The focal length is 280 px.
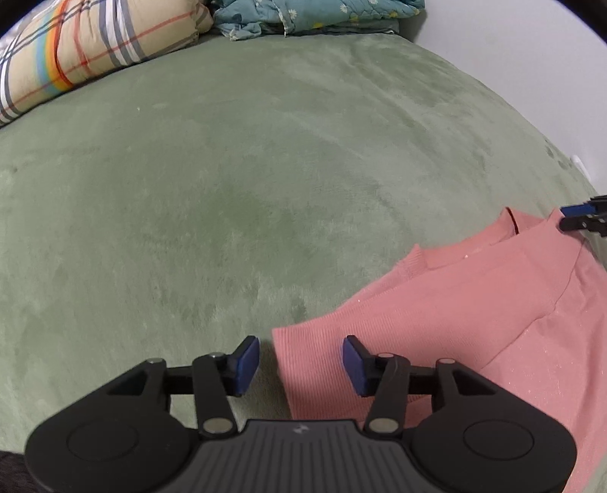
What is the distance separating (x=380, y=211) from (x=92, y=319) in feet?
0.883

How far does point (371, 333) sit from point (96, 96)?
63.4 centimetres

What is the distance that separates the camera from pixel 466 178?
29.1 centimetres

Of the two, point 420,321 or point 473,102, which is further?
point 473,102

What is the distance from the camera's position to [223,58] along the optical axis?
1.395ft

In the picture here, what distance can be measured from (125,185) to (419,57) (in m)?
0.766

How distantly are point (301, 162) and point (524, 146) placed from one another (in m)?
0.466

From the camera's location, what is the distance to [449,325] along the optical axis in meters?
0.175

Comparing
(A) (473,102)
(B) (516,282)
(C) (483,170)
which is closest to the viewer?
(B) (516,282)

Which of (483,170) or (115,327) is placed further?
(483,170)

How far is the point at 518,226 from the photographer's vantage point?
0.241 m

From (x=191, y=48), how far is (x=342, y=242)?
644 mm

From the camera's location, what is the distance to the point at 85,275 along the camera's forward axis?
197mm

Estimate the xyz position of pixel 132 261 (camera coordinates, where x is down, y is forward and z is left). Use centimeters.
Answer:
(-1.3, 20.7, 14.1)

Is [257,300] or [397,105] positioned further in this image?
[397,105]

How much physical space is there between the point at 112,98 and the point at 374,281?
542mm

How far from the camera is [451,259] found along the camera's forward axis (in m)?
0.223

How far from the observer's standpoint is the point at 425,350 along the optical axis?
0.545 ft

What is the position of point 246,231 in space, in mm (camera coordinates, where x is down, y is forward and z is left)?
(-37, 227, 45)

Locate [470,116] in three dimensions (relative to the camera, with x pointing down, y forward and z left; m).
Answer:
(-0.297, 0.388, -0.315)

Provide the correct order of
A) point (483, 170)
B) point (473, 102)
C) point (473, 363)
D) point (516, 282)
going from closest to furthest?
point (473, 363)
point (516, 282)
point (483, 170)
point (473, 102)

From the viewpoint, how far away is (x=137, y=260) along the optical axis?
0.682ft

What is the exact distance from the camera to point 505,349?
0.178 metres
